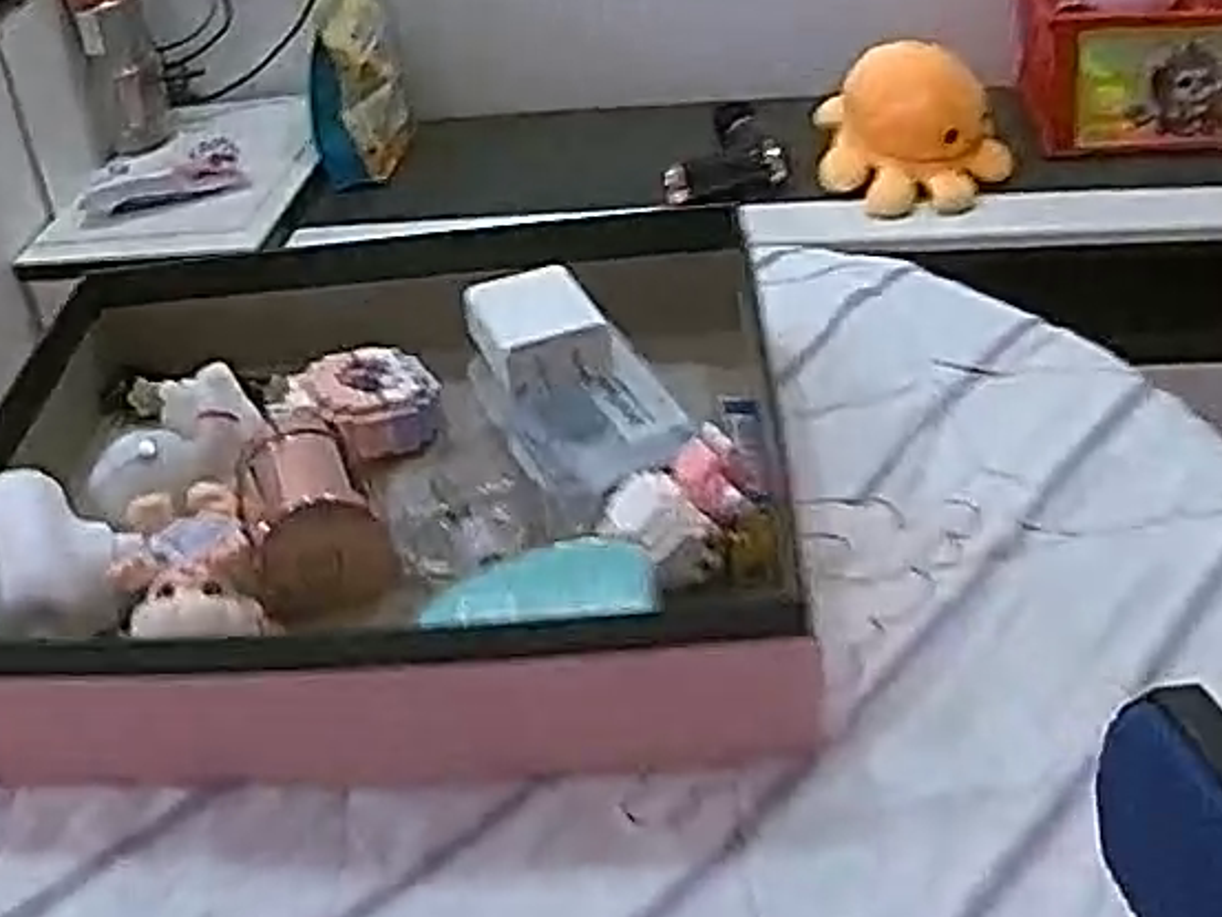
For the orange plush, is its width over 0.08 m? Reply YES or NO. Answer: YES
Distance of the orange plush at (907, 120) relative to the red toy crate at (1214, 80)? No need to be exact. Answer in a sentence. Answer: The 3D distance between the red toy crate at (1214, 80) and the orange plush at (907, 120) comes to 0.4 m.
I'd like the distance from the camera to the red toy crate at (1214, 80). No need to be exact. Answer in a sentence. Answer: The depth at the red toy crate at (1214, 80) is 1.3 m.
